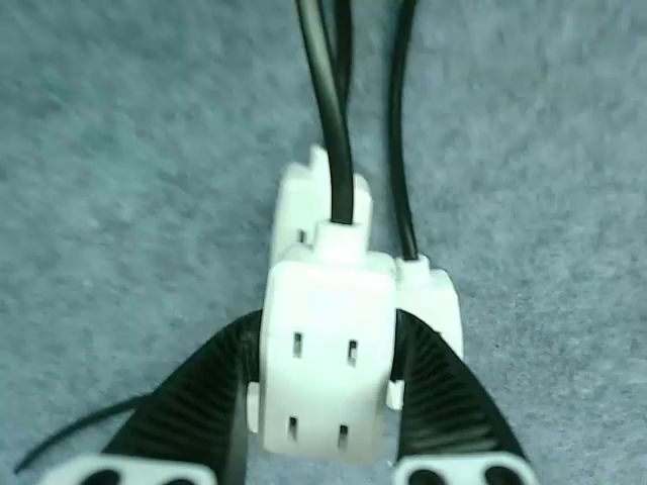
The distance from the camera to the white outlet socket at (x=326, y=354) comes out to 103 millimeters.
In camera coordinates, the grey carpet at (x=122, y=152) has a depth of 148 millimeters.
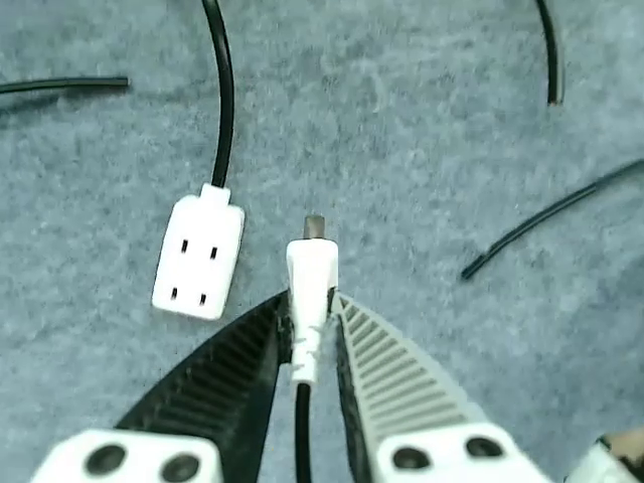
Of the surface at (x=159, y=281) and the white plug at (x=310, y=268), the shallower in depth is the white plug at (x=310, y=268).
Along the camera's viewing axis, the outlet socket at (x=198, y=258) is 185 millimeters out.
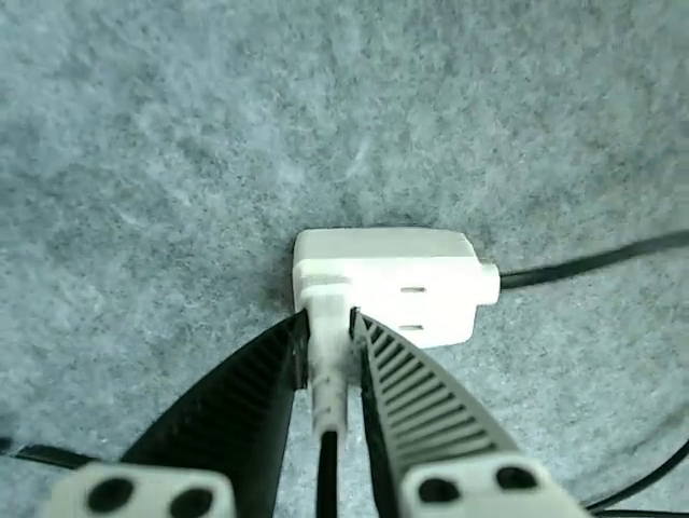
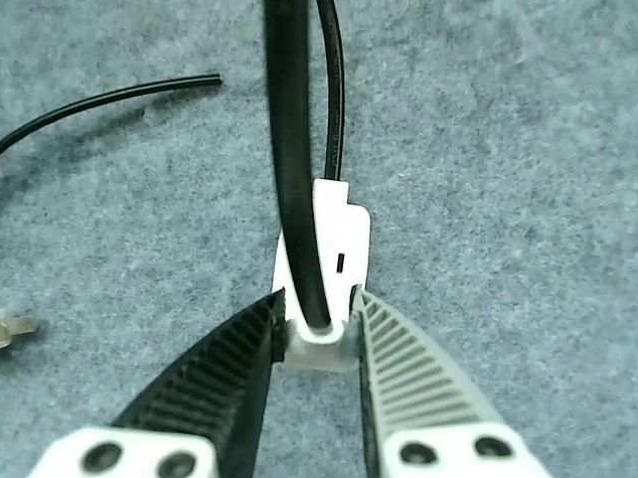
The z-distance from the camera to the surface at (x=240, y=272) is 165 millimeters.
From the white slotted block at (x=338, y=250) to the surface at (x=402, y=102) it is 57 millimeters.
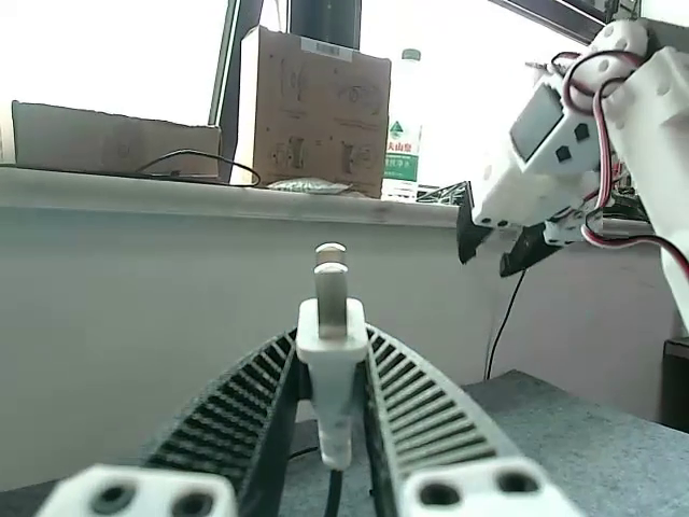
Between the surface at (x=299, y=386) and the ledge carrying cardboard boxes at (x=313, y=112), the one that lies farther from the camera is the ledge carrying cardboard boxes at (x=313, y=112).
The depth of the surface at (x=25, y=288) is 400 millimeters.
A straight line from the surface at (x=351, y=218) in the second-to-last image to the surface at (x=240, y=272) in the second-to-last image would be 49 millimeters long.
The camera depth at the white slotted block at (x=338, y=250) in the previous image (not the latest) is 142 millimeters.
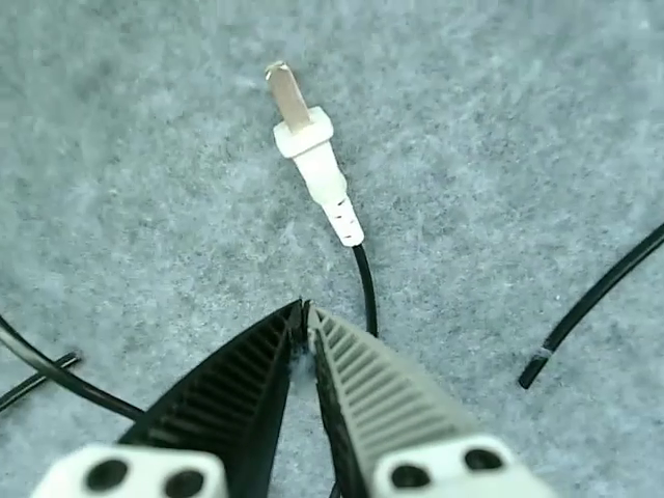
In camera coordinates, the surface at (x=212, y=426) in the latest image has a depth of 86 millimeters.
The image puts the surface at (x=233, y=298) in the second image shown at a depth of 212 millimeters.
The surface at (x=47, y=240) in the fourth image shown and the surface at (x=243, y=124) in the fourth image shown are 85 millimeters apart.
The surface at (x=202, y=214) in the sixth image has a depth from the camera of 148 millimeters.
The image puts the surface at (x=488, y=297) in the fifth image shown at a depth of 721 millimeters.
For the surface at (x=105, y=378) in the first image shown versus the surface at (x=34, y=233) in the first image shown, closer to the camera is the surface at (x=34, y=233) in the first image shown.
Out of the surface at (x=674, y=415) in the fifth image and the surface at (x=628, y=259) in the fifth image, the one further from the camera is the surface at (x=674, y=415) in the fifth image.
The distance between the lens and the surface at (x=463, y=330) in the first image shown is 180 millimeters.
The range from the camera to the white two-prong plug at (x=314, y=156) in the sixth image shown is 119 millimeters.
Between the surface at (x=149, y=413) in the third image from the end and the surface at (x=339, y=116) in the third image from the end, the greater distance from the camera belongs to the surface at (x=339, y=116) in the third image from the end.
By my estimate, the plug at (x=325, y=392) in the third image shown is 116 millimeters from the camera.
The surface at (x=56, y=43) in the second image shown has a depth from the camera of 180 millimeters.
